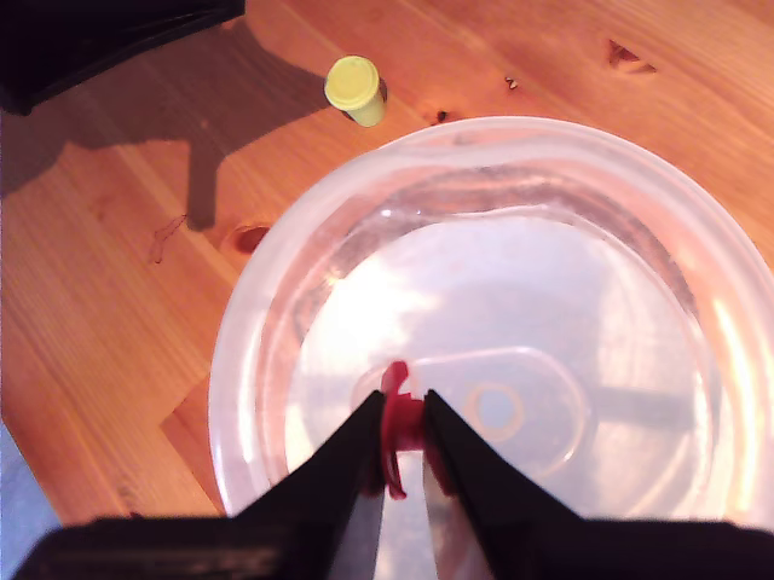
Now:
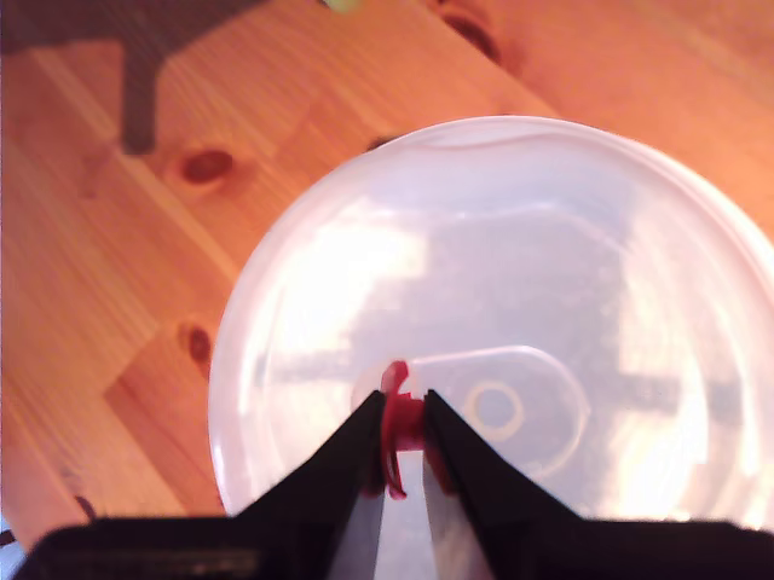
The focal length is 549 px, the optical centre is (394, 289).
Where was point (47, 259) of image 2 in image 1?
[119, 312]
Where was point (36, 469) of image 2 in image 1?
[98, 490]
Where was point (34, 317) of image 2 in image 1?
[105, 360]
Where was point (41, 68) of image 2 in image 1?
[122, 160]
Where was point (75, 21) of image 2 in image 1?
[152, 125]
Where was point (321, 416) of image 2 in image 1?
hidden
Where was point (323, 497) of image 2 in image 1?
on the gripper
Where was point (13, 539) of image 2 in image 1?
hidden
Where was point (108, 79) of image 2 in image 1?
[177, 171]
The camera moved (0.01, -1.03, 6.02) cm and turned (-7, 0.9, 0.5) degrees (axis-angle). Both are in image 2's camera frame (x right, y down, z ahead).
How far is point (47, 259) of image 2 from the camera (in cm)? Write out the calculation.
In image 1: (119, 312)
Lens distortion: small
Corrected for the turn = (119, 312) rotated by (7, -0.9, -0.5) degrees = (107, 247)
Parallax in x = 107 − 47 = 60 px
Pixels from centre = 107 − 394 = -287 px
Depth = (focal length × move right − pixels from centre × move ahead) ÷ parallax = (549 × 0.01 − (-287) × 6.02) ÷ 60 = (5.49 − (-1727.74)) ÷ 60 = 1733.23 ÷ 60 = 28.9 cm
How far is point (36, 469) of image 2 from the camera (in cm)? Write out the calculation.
In image 1: (98, 490)
Lens distortion: small
Corrected for the turn = (98, 490) rotated by (7, -0.9, -0.5) degrees = (99, 421)
Parallax in x = 99 − 36 = 63 px
Pixels from centre = 99 − 394 = -295 px
Depth = (focal length × move right − pixels from centre × move ahead) ÷ parallax = (549 × 0.01 − (-295) × 6.02) ÷ 63 = (5.49 − (-1775.9)) ÷ 63 = 1781.39 ÷ 63 = 28.3 cm
